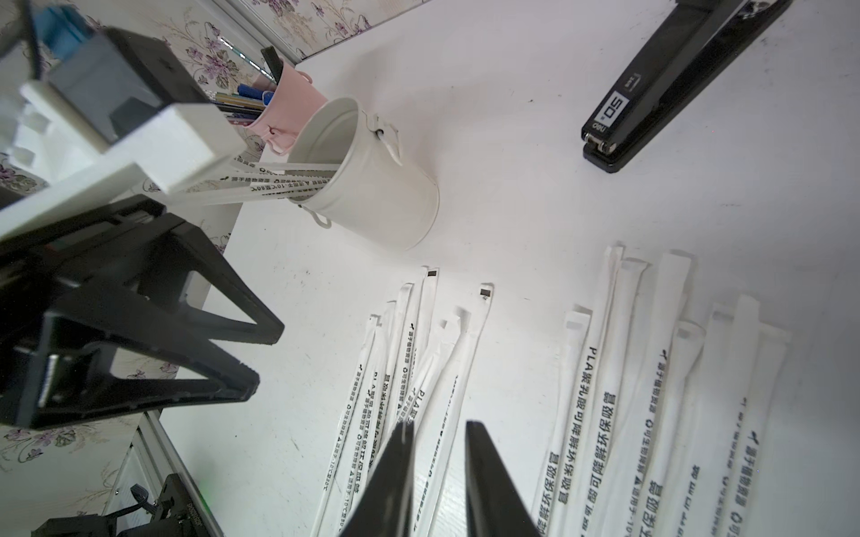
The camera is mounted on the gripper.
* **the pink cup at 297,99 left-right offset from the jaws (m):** 0.167 left
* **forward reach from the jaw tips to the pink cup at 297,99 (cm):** 34.3
